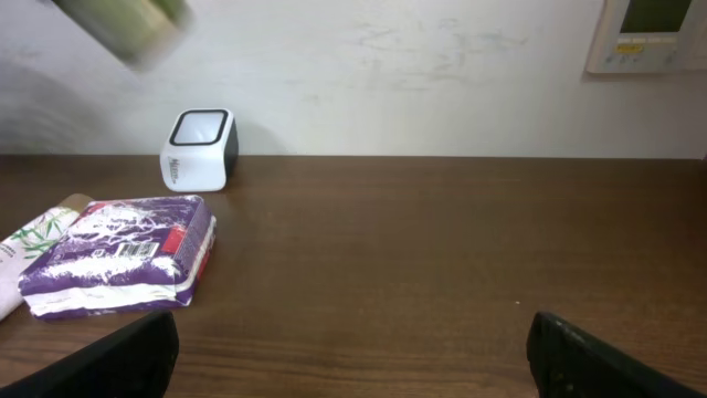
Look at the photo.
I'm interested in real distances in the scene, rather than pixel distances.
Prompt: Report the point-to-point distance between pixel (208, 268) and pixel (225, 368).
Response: Around 12.8 cm.

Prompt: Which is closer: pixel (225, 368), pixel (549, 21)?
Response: I'd say pixel (225, 368).

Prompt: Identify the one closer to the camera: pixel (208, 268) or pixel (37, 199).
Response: pixel (208, 268)

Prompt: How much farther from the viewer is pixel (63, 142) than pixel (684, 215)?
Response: Roughly 19.3 cm.

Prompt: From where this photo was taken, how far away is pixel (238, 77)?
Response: About 57.4 cm.

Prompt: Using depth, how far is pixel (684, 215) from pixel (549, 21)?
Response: That's roughly 31.4 cm.

